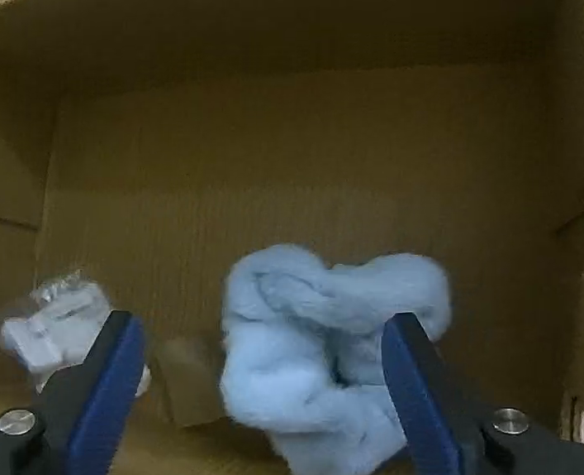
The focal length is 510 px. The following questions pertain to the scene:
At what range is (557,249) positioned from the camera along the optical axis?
18.2 centimetres

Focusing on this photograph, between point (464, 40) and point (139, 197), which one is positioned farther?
point (139, 197)

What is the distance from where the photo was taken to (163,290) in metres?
0.24

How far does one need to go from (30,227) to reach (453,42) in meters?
0.25

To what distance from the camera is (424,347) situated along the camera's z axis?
9.9cm

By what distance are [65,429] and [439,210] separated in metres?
0.17

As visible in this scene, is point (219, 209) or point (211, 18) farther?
point (219, 209)

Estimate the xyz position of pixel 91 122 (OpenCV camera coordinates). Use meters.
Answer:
(-0.117, -0.066, 0.276)

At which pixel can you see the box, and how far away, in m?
(51,325), 0.212 m

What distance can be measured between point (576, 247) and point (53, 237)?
10.38 inches

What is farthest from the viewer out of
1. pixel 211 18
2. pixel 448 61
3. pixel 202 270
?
pixel 202 270

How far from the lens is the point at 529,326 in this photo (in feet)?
0.62

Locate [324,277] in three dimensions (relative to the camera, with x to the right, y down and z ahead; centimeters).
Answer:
(1.1, 1.3, 17.0)

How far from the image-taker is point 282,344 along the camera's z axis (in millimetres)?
171

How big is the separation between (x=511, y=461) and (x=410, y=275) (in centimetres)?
10.1

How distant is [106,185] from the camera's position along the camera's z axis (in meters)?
0.27

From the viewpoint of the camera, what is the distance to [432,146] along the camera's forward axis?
21.4 cm

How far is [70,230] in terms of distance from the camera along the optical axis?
269mm
